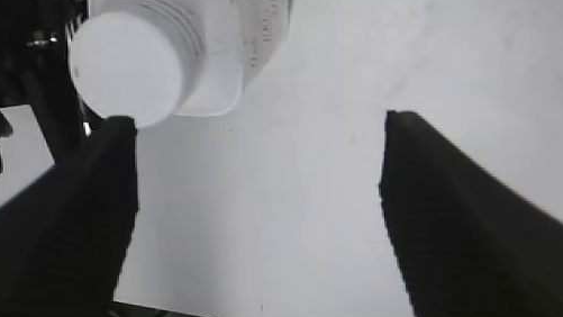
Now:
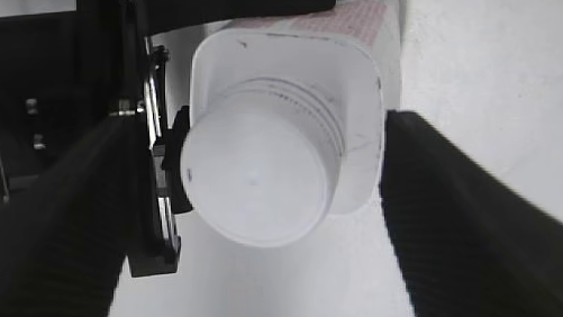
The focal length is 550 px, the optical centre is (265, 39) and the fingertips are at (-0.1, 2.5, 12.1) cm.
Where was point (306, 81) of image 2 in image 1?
out of view
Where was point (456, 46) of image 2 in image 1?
out of view
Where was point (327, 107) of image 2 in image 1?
[187, 18]
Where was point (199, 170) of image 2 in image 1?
[84, 67]
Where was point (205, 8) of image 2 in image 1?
out of view
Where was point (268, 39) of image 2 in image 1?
out of view
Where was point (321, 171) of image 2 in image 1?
[177, 60]
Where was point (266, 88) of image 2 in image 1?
[137, 2]
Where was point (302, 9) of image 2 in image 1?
out of view
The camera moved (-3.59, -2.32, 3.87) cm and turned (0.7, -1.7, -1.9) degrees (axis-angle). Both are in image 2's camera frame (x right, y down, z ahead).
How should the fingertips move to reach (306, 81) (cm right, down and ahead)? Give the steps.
Same point in image 1: out of view, so can't triangulate
Estimated depth ≈ 14.6 cm
Right of the camera = (x - centre x) · depth / focal length = (306 - 265) · 14.6 / 550 = 1.1 cm
Down from the camera = (y - centre y) · depth / focal length = (81 - 39) · 14.6 / 550 = 1.1 cm
From the fingertips = (right, down, depth) - fingertips = (1.1, 1.1, 14.6) - (-0.1, 2.5, 12.1) = (1.2, -1.4, 2.5) cm
Between the fingers? no
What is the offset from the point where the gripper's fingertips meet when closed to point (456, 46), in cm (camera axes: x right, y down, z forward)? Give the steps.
Same point in image 1: out of view, so can't triangulate
Estimated depth ≈ 23.0 cm
Right of the camera = (x - centre x) · depth / focal length = (456 - 265) · 23.0 / 550 = 8.0 cm
Down from the camera = (y - centre y) · depth / focal length = (46 - 39) · 23.0 / 550 = 0.3 cm
From the fingertips = (right, down, depth) - fingertips = (8.0, 0.3, 23.0) - (-0.1, 2.5, 12.1) = (8.1, -2.2, 10.9) cm
Between the fingers? no
